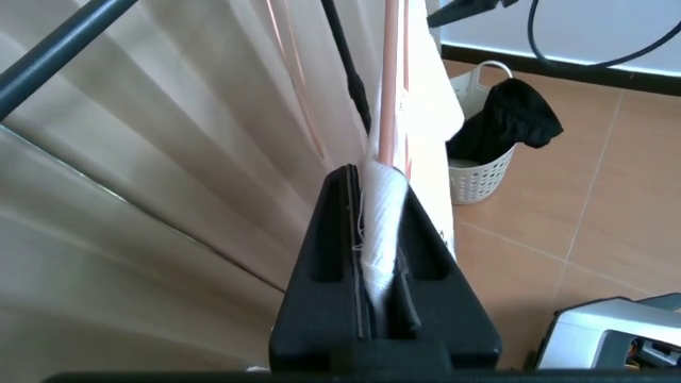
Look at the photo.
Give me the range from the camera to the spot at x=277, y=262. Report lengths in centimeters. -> Depth: 112.2 centimeters.
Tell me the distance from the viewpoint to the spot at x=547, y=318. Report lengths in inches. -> The spot at x=547, y=318 sits about 42.9 inches away.
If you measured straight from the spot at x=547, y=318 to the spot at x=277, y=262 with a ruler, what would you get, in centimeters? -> I get 88.0 centimeters.
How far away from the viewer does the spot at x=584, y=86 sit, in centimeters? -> Roughly 145.9 centimeters from the viewpoint.
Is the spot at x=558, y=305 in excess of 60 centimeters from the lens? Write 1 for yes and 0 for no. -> 1
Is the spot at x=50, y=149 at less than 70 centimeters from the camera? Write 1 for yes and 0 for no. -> 1
